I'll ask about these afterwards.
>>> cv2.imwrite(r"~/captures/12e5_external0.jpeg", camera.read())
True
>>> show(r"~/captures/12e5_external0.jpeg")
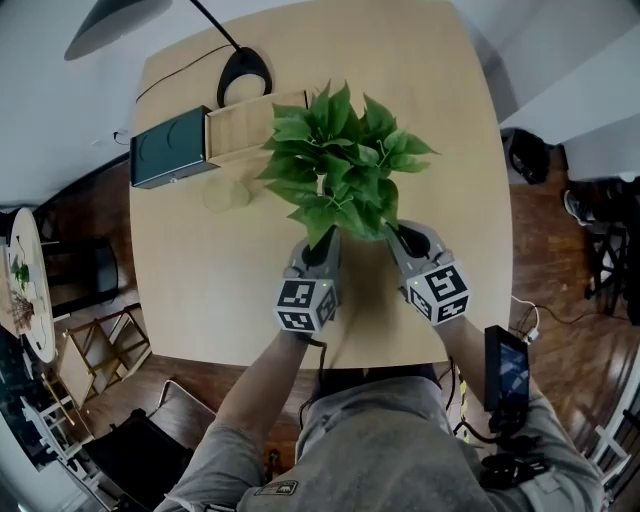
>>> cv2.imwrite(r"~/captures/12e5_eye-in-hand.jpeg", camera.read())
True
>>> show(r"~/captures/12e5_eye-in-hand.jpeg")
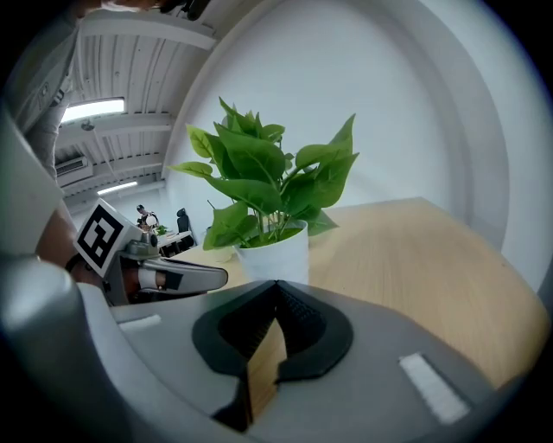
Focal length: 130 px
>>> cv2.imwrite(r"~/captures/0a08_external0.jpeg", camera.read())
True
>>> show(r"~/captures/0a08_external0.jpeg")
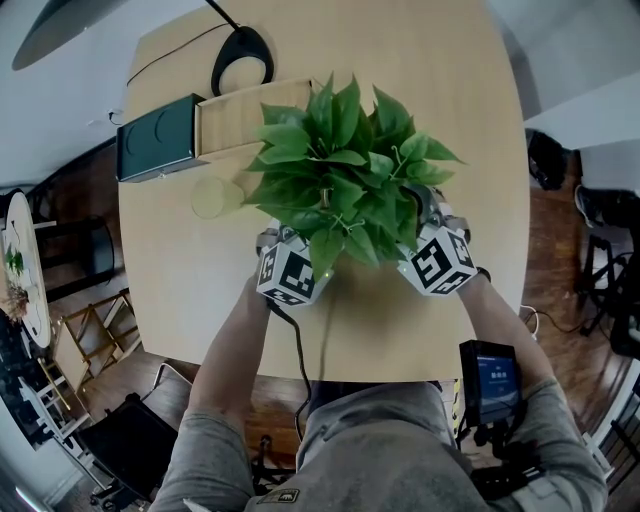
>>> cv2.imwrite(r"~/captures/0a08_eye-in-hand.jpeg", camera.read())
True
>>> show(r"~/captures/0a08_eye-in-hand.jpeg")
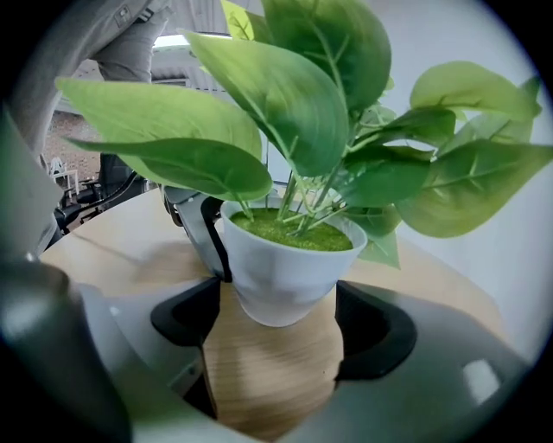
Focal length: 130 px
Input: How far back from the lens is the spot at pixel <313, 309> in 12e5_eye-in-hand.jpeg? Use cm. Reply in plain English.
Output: The depth is 6.7 centimeters.
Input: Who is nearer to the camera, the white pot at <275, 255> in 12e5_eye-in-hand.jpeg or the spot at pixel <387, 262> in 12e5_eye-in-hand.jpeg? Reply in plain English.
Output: The white pot at <275, 255> in 12e5_eye-in-hand.jpeg.
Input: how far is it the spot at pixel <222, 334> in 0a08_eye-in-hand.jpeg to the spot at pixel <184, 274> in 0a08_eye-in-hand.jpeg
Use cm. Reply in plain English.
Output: 9.0 centimeters or so.
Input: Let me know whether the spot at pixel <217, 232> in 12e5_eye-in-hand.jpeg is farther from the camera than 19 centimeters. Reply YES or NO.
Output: NO.
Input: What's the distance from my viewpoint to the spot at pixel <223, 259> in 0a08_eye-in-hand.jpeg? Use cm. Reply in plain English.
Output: Roughly 10.7 centimeters from the viewpoint.
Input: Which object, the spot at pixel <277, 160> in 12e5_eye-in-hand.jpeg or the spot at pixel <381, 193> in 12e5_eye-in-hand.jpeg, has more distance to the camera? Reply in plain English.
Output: Probably the spot at pixel <381, 193> in 12e5_eye-in-hand.jpeg.
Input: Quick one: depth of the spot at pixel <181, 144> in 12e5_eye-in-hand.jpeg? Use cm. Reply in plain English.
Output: About 184.0 centimeters.
